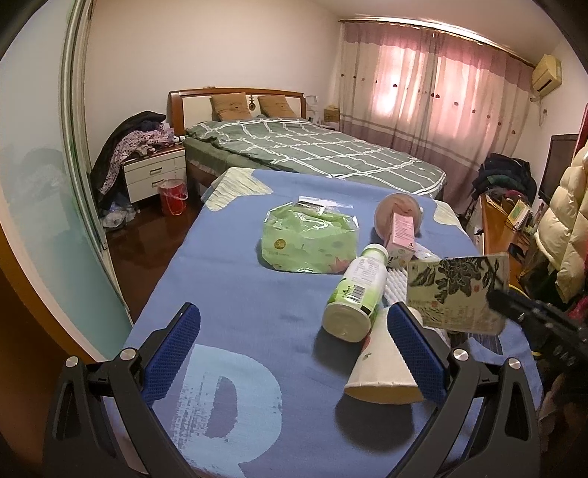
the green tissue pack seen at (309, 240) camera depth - 33cm
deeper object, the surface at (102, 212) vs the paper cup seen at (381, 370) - the surface at (102, 212)
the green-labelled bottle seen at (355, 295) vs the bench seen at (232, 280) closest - the green-labelled bottle
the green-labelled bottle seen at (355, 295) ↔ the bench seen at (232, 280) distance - 15cm
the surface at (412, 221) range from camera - 36cm
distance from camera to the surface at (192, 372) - 18cm
